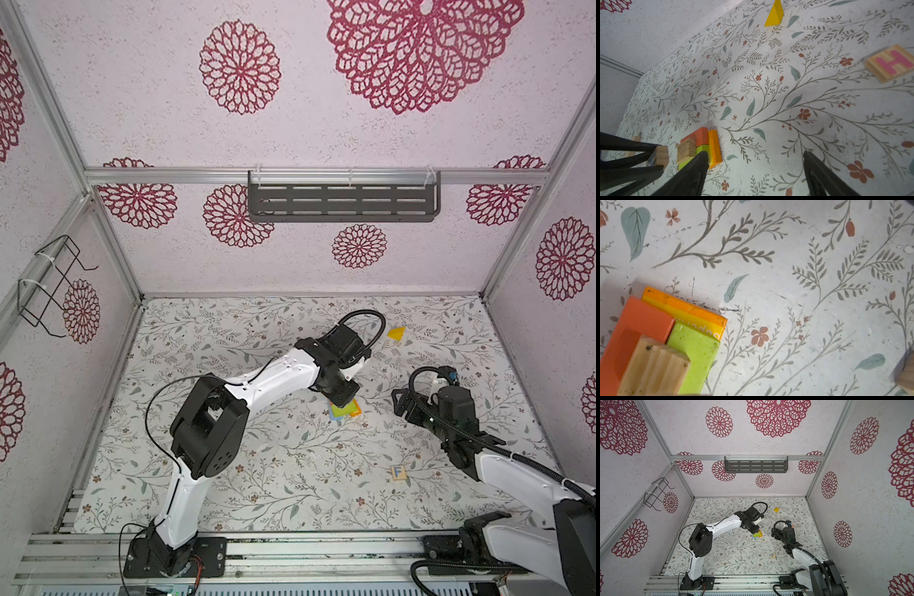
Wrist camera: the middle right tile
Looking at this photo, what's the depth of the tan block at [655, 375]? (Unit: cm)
Estimated at 11.4 centimeters.
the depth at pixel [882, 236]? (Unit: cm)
Its depth is about 22.1 centimeters.
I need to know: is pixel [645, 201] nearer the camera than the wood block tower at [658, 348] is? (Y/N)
N
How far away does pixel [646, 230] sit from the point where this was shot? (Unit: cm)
Estimated at 14.6 centimeters.
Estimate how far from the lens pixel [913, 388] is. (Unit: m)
It's 0.225 meters away.
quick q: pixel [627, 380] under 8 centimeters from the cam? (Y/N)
N
